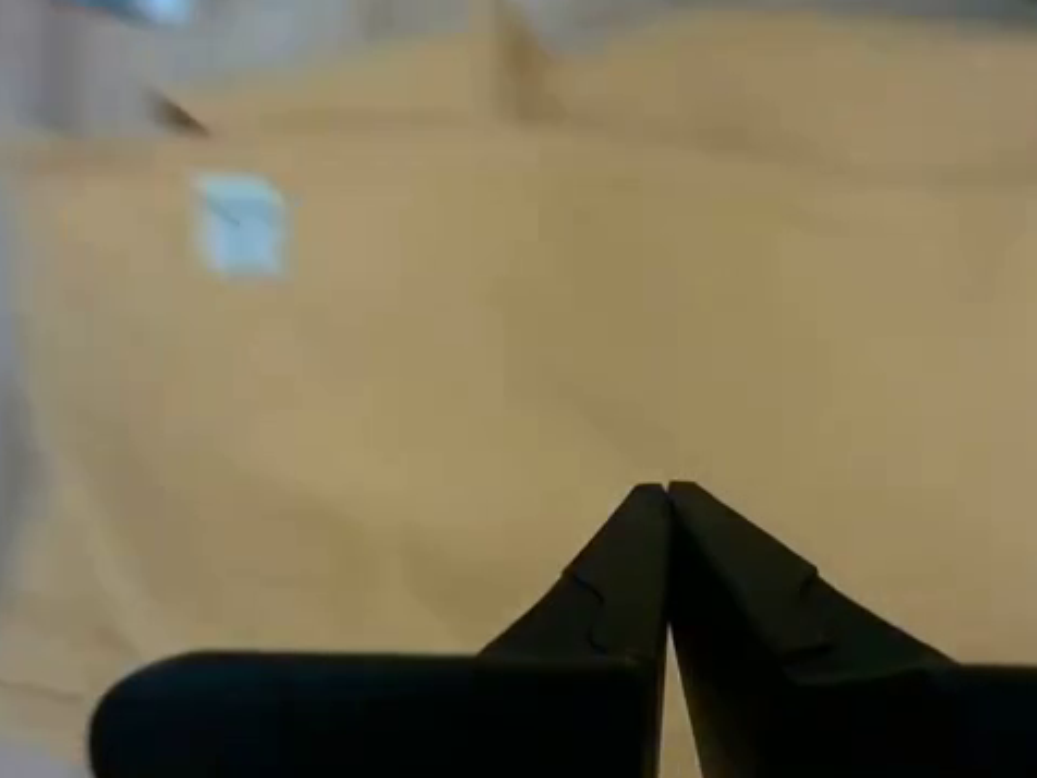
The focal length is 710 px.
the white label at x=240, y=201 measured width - 3.1 centimeters
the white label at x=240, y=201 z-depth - 25.5 centimeters
